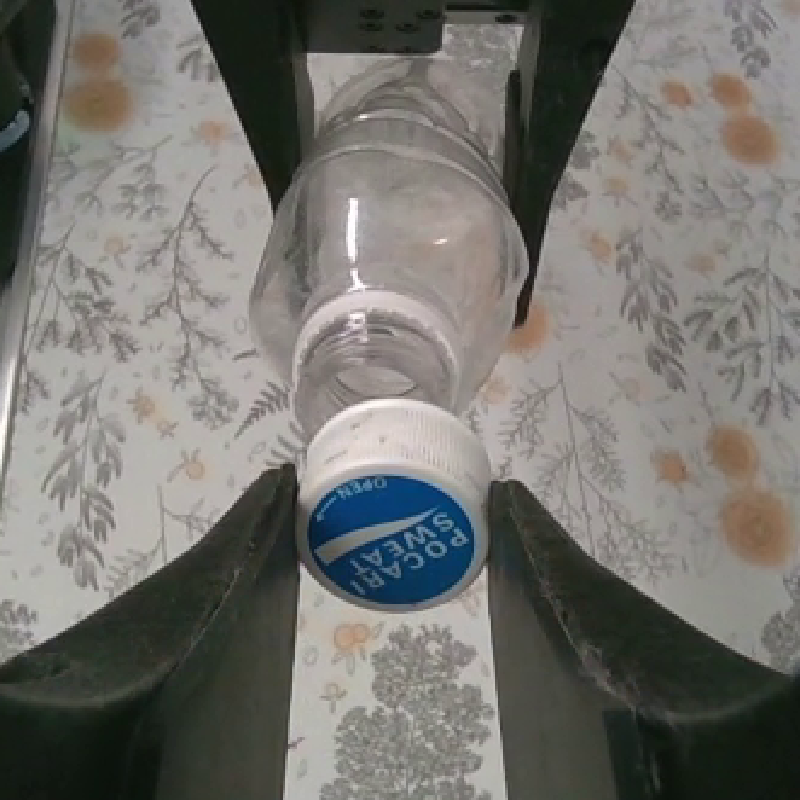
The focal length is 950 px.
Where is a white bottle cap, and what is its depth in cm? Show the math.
Position in the image: (395, 477)
Endpoints: (393, 400), (393, 610)
Apparent size = 610 - 400 = 210 px
True size ≈ 3.2 cm
Distance from the camera = focal length * true size / apparent size = 950 * 3.2 / 210 = 14.5 cm
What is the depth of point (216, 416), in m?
0.481
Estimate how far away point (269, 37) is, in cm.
21.3
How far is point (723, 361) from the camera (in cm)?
53.8
